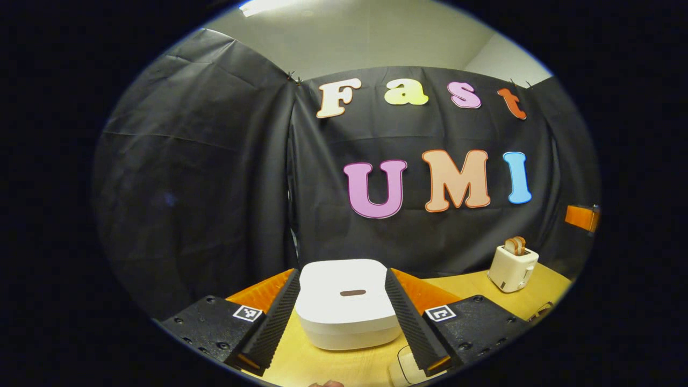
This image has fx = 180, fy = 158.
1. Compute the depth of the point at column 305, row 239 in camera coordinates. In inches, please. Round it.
Looks like 33in.
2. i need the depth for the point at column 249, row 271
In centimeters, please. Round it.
58cm or so.
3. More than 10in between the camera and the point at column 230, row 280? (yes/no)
yes
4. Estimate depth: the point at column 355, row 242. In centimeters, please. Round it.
The point at column 355, row 242 sits about 83cm away.
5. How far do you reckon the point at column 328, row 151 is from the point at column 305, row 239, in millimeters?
534mm
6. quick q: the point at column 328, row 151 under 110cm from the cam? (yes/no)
yes
